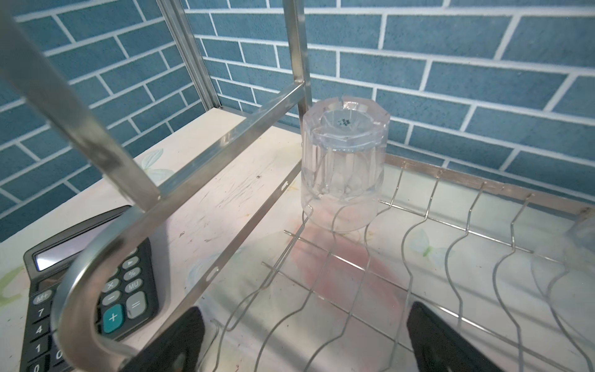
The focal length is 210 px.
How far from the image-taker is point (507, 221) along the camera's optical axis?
249 mm

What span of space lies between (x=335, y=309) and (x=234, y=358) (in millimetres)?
102

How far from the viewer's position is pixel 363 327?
19.6 cm

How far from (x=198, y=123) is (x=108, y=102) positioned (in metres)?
0.16

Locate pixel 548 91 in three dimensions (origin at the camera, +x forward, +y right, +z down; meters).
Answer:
(0.215, 0.251, -0.100)

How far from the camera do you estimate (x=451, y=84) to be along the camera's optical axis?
256 mm

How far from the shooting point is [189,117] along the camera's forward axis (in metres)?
0.54

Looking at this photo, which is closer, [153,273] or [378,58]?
[153,273]

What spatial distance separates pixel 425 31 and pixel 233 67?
1.226ft

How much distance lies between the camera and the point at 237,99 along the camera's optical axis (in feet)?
1.71

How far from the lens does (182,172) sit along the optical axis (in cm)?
12.5

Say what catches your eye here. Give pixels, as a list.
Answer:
- inverted tumbler (342, 167)

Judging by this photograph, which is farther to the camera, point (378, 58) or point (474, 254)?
point (378, 58)

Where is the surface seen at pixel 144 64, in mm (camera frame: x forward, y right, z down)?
(433, -327, -252)

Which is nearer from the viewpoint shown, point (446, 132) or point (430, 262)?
point (430, 262)

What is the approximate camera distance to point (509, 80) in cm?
22.5

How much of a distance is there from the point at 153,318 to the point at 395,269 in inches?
10.03

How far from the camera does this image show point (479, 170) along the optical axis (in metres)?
0.30
